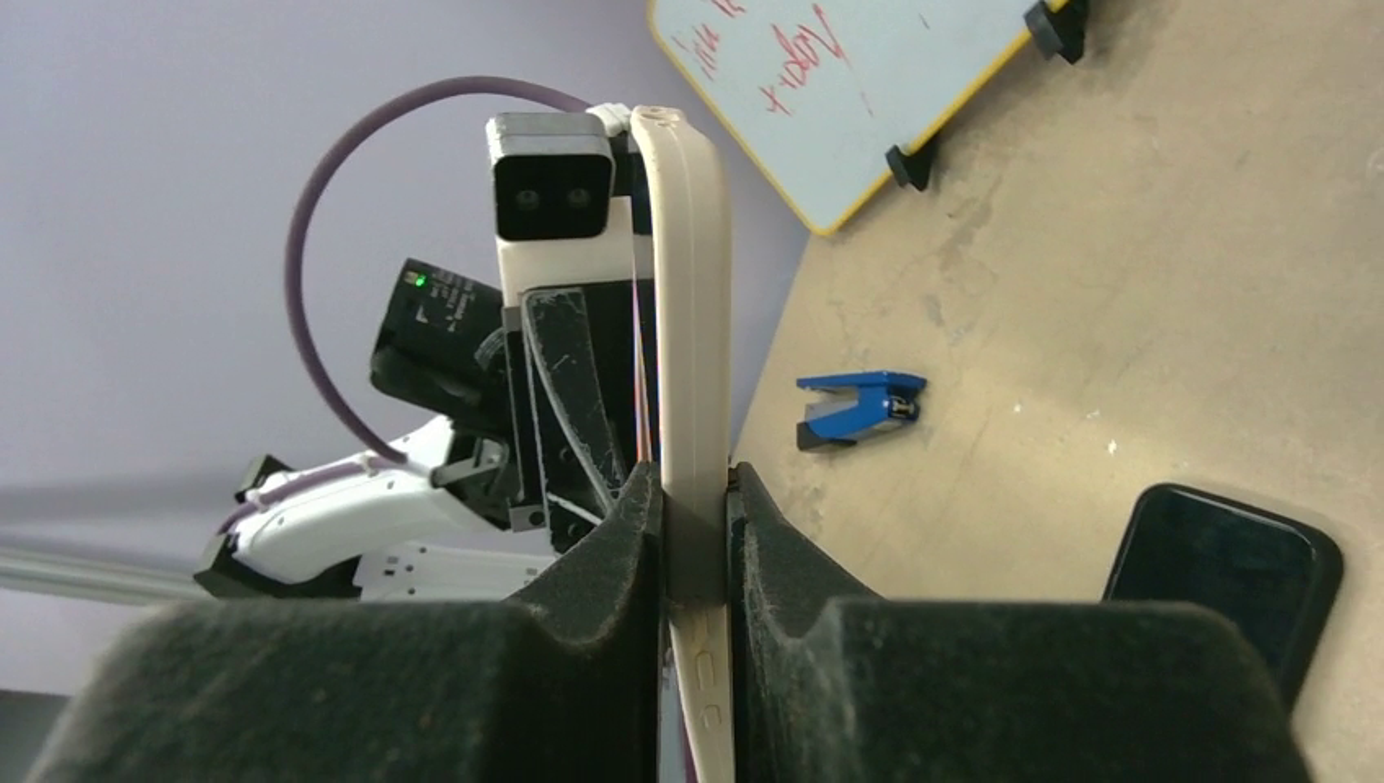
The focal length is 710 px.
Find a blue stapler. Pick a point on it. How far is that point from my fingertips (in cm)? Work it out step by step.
Where the fingertips would meet: at (697, 476), depth ≈ 15.0 cm
Blue stapler: at (872, 406), depth ≈ 50.3 cm
Ahead = object depth − fingertip depth = 50.3 − 15.0 = 35.3 cm
Right of the fingertips ≈ 12.0 cm
Down from the fingertips ≈ -1.3 cm
Total distance = √(ahead² + right² + down²) = √(35.3² + 12.0² + (-1.3)²) = 37.3 cm
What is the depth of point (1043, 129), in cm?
43.5
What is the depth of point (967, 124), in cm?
51.7
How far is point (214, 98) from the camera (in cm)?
64.7
